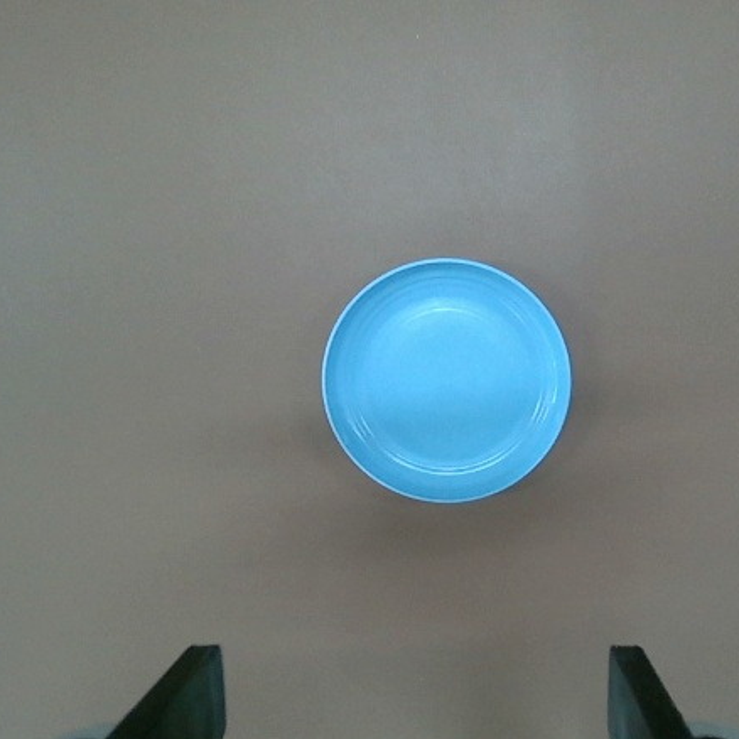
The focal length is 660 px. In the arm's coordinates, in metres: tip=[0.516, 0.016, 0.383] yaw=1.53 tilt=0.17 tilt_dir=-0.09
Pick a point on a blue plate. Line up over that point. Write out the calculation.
Blue plate: pixel (447, 361)
Spot straight below the gripper: (450, 370)
Offset right in the picture: about -0.002 m
Offset up in the picture: about 0.007 m
Picture right, in the arm's axes = (cos(yaw), sin(yaw)) = (cos(1.53), sin(1.53)) = (0.041, 0.999)
Picture up, in the arm's axes = (-sin(yaw), cos(yaw)) = (-0.999, 0.041)
Move = offset right * picture right + offset up * picture up = -0.002 * (0.041, 0.999) + 0.007 * (-0.999, 0.041) = (-0.007, -0.002) m
Goal = tip + move = (0.516, 0.016) + (-0.007, -0.002) = (0.509, 0.014) m
Length of the move = sqrt((-0.007)^2 + (-0.002)^2) = 0.007 m
Lined up before the move (within 0.02 m)? 0.007 < 0.02, so yes
